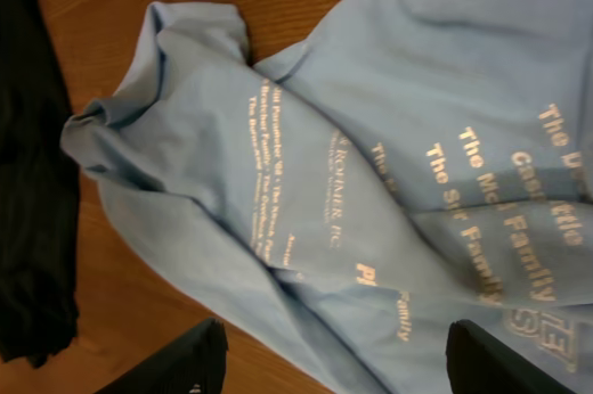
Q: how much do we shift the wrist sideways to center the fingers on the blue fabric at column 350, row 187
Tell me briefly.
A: Just about 0.8 cm to the right.
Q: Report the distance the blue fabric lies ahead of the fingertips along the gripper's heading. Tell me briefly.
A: Around 12.9 cm forward.
